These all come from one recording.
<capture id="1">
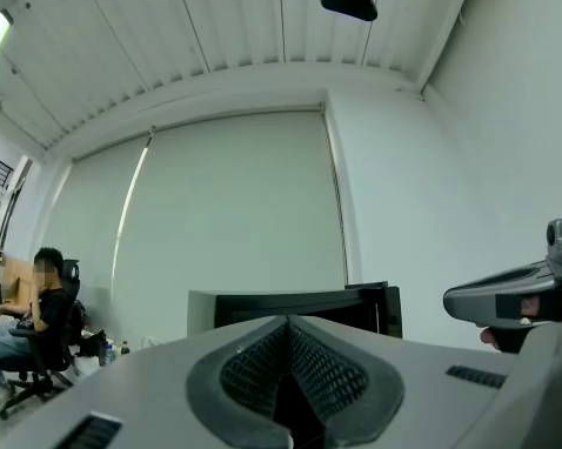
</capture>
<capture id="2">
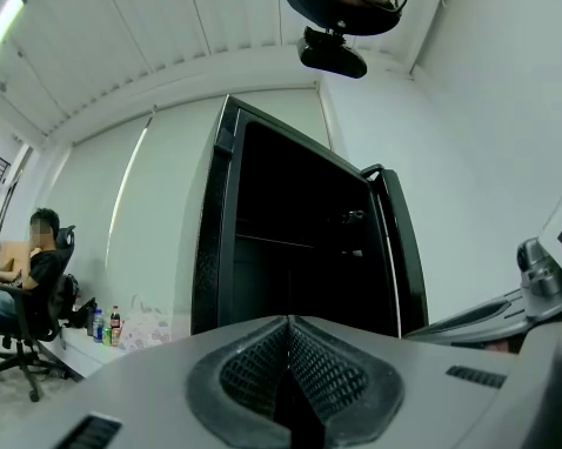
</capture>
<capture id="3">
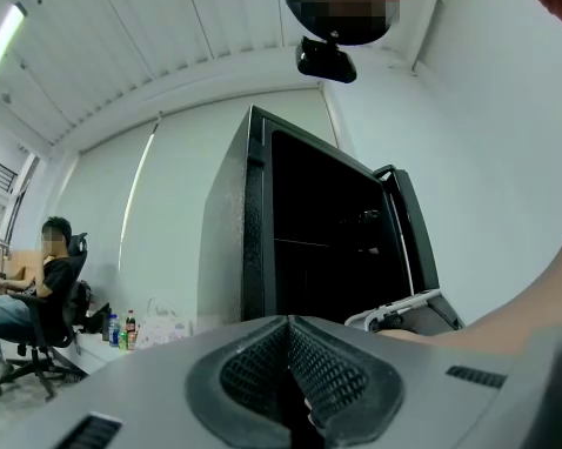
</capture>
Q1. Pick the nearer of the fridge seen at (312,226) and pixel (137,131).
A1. The fridge seen at (312,226).

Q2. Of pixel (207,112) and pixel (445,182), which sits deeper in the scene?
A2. Pixel (207,112).

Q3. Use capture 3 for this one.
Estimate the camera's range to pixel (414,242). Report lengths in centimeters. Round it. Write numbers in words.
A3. Thirty-four centimetres.

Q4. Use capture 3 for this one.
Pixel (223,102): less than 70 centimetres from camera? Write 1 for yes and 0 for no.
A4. 0

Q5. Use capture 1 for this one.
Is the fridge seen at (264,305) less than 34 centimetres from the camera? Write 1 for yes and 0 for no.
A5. 1

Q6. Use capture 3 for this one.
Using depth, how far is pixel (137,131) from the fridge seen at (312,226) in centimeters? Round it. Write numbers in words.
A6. Two hundred fifty-eight centimetres.

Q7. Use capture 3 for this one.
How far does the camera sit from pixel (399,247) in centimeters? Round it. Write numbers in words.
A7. Thirty-six centimetres.

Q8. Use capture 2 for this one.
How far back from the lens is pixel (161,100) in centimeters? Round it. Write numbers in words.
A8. One hundred sixty-one centimetres.

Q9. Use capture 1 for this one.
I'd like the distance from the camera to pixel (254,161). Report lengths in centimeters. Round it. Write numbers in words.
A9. One hundred forty-one centimetres.

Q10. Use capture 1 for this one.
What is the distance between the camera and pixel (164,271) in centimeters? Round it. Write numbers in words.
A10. One hundred sixteen centimetres.

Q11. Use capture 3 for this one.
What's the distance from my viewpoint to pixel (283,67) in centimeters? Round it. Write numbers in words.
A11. One hundred forty-one centimetres.

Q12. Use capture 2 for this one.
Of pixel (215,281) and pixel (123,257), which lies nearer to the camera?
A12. Pixel (215,281).

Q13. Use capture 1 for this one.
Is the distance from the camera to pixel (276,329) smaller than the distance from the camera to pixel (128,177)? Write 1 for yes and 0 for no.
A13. 1

